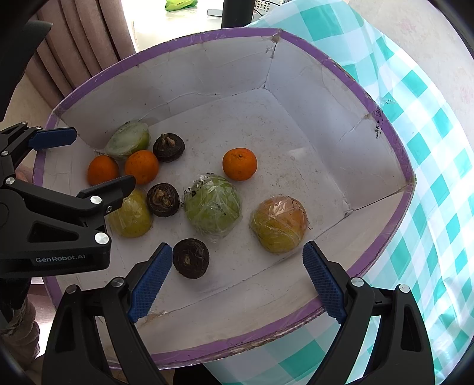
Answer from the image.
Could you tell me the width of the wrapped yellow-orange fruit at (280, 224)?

Somewhere near 60 mm.

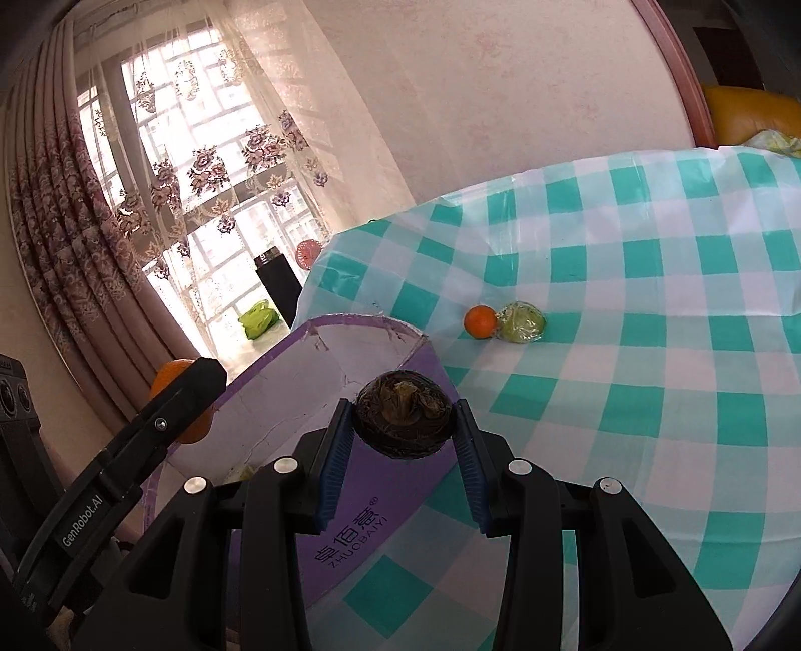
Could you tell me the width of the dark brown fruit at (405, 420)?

Somewhere near 36 mm.

